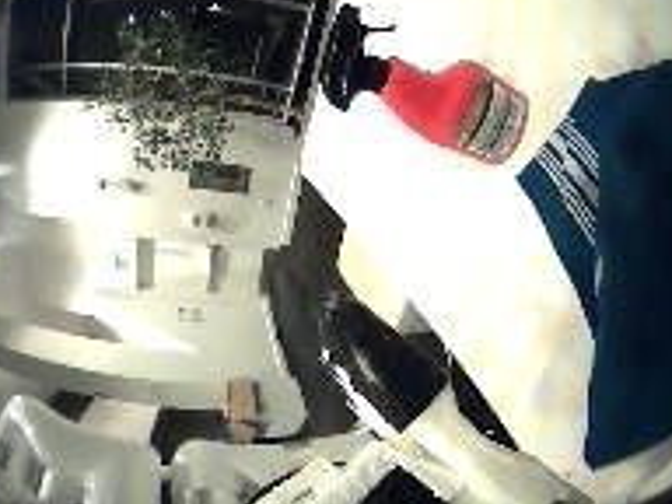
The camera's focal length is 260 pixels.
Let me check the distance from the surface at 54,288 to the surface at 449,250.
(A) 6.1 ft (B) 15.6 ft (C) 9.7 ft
B
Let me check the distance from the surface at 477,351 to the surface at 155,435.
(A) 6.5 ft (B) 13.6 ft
B
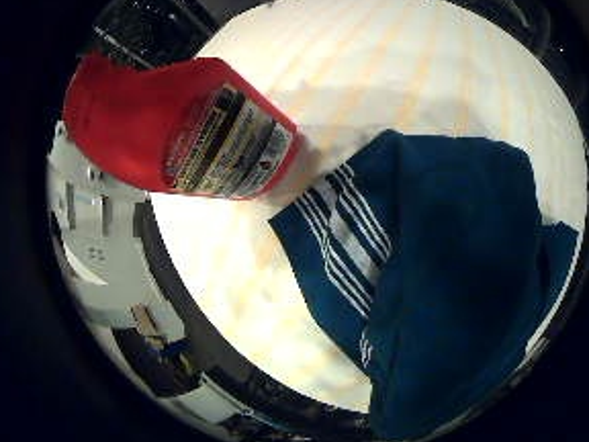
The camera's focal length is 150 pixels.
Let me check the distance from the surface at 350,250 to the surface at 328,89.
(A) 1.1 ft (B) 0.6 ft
B
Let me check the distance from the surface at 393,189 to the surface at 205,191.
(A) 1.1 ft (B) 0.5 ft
B
